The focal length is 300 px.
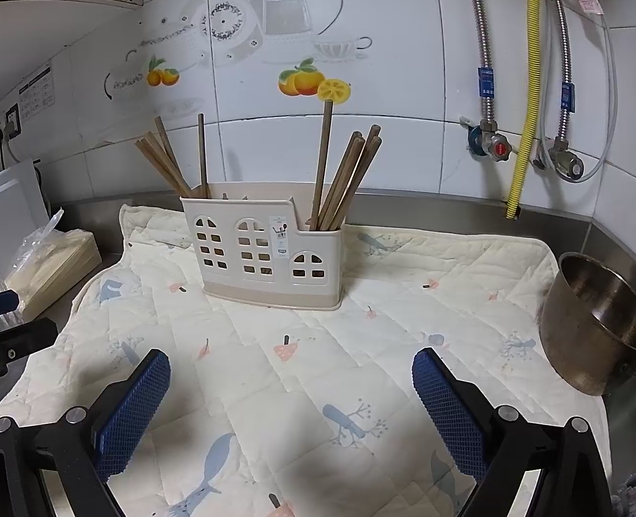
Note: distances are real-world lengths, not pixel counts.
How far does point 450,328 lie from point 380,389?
12.8 cm

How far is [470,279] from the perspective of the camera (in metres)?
0.405

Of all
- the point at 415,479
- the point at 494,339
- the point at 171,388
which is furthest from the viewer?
the point at 494,339

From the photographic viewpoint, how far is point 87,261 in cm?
46.1

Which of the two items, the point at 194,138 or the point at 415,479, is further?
the point at 194,138

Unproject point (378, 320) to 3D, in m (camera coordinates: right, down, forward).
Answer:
(0.074, 0.074, 0.352)

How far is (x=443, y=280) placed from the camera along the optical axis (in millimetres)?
411

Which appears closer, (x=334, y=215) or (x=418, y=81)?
(x=334, y=215)

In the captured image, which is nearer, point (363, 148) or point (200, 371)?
point (363, 148)

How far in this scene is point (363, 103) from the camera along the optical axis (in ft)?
1.223

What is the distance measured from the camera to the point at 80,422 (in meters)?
0.054

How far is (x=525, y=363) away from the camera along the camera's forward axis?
0.888 feet

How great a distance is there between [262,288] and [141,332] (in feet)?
0.553

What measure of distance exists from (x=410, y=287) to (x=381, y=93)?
0.270 meters

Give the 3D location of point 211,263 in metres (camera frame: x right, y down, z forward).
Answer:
(-0.136, 0.006, 0.372)

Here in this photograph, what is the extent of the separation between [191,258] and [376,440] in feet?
1.270

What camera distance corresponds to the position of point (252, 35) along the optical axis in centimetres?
33.6

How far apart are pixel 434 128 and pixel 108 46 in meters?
0.566

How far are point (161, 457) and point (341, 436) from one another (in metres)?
0.159

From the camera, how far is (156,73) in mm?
371

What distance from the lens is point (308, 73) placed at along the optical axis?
36.0cm

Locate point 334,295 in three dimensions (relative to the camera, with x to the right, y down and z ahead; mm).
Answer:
(20, 45, 366)

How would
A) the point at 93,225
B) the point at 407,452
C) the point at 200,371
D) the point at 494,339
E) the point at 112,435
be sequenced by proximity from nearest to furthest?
1. the point at 112,435
2. the point at 407,452
3. the point at 200,371
4. the point at 494,339
5. the point at 93,225
